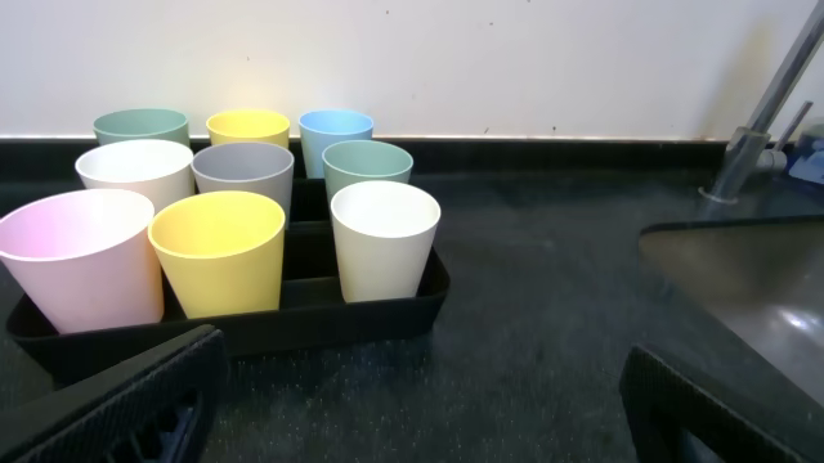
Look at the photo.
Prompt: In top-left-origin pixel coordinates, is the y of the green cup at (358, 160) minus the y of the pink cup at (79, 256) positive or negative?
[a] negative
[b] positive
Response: a

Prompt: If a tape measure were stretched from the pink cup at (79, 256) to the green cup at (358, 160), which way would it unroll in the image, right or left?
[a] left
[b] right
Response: b

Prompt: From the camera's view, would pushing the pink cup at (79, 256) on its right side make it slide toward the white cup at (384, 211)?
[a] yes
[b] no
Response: b

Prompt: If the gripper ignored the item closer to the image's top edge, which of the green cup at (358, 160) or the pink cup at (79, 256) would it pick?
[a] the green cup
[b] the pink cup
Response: b

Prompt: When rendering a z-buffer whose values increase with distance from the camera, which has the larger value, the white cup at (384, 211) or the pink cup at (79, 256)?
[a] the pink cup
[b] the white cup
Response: b

